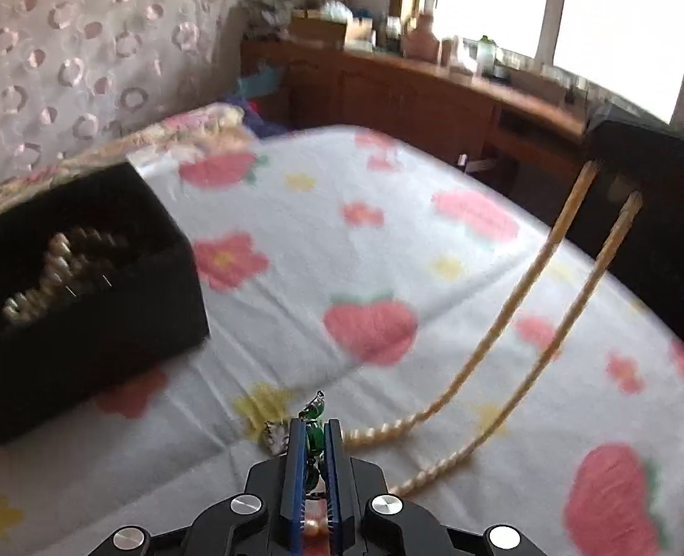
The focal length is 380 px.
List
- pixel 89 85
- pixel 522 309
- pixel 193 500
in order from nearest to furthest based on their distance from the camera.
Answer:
pixel 193 500
pixel 522 309
pixel 89 85

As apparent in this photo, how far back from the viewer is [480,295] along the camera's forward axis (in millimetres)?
226

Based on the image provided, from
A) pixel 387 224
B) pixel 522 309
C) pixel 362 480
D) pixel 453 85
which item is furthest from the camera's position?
pixel 453 85

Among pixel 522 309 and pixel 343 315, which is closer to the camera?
pixel 343 315

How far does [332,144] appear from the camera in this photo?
38.6 centimetres

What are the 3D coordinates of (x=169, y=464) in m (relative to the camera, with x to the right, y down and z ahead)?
(-0.069, 0.072, 0.125)

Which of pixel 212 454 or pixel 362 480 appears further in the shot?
pixel 212 454

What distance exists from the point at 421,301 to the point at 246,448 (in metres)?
0.13

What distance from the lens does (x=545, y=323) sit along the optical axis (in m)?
0.21

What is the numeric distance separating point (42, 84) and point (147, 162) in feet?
3.47

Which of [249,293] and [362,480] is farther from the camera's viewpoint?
[249,293]

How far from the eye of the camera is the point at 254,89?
1615mm

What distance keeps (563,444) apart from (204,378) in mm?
177

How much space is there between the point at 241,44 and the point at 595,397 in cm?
229.3

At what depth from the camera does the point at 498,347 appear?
195mm

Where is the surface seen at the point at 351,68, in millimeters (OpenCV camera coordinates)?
(56, -899, 1439)

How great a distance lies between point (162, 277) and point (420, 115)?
1.39m

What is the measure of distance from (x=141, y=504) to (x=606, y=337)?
28.6 cm

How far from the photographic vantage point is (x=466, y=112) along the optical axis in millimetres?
1182

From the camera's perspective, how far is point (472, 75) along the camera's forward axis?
47.97 inches

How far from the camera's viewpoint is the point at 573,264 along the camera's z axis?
0.28m

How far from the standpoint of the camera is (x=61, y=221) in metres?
0.19

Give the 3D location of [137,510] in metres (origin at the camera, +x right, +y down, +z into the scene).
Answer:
(-0.078, 0.086, 0.108)
